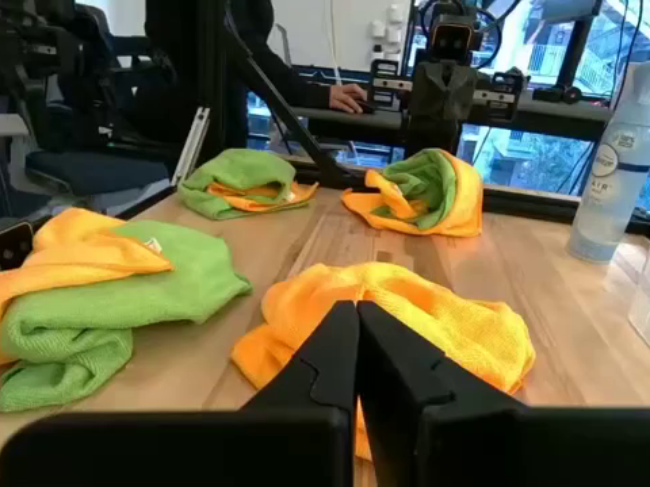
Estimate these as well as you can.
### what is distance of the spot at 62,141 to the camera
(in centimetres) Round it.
The depth is 82cm.

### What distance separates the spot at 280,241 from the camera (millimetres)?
543mm or so.

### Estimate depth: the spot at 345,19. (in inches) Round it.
Close to 120in.

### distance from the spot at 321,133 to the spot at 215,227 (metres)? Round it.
Around 0.66m.

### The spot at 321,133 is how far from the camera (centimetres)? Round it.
Somewhere near 115cm.

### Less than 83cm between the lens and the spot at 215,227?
yes

